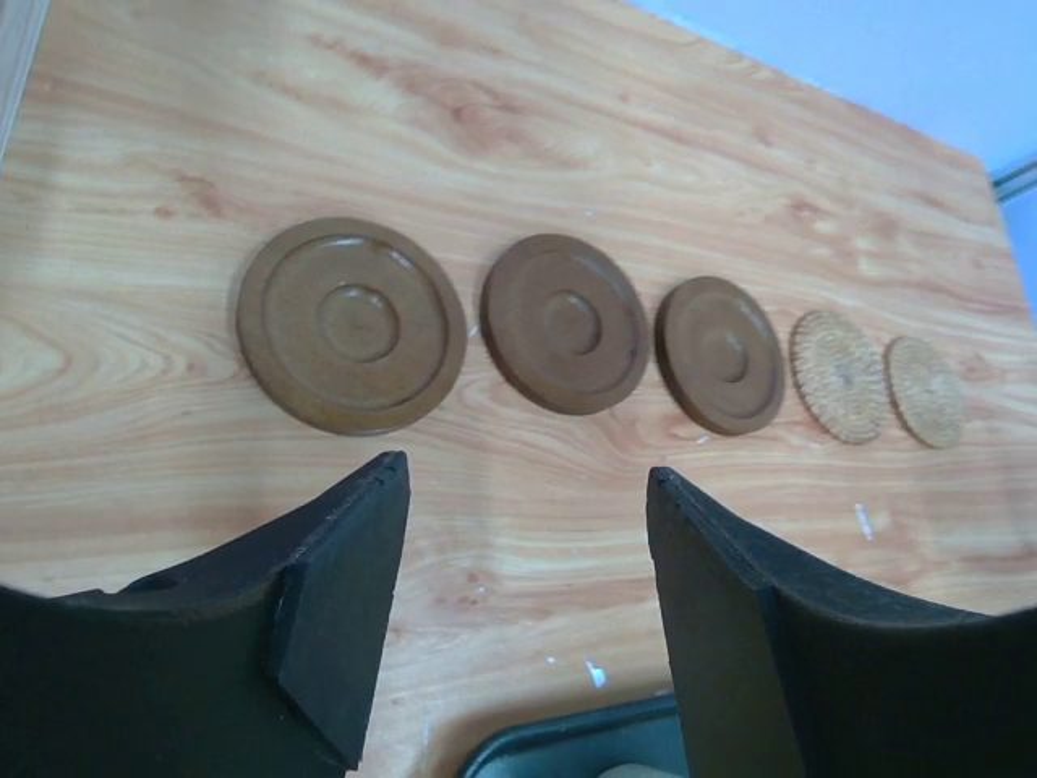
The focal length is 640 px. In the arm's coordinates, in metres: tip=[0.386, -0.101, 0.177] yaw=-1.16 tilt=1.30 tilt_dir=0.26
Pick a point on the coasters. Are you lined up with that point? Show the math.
Coasters: pixel (567, 321)
Where the gripper would land, going straight down: (360, 553)
Gap right in the picture ≈ 0.101 m
Gap up in the picture ≈ 0.140 m
Picture right, in the arm's axes = (cos(yaw), sin(yaw)) = (cos(-1.16), sin(-1.16)) = (0.399, -0.917)
Picture up, in the arm's axes = (-sin(yaw), cos(yaw)) = (0.917, 0.399)
Move = gap right · picture right + gap up · picture up = 0.101 · (0.399, -0.917) + 0.140 · (0.917, 0.399) = (0.169, -0.037) m
Goal = tip + move = (0.386, -0.101) + (0.169, -0.037) = (0.555, -0.138) m
Distance to move = √(0.169² + (-0.037)²) = 0.173 m
Lined up (within 0.02 m)? 0.173 ≥ 0.02, so no
